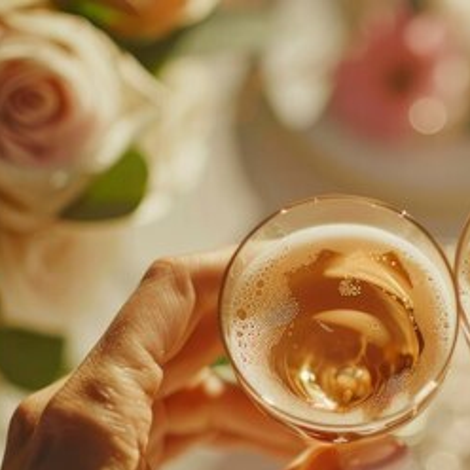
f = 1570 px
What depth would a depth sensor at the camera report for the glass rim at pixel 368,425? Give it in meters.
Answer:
0.419 m.
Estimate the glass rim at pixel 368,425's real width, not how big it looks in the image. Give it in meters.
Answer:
0.066 m.
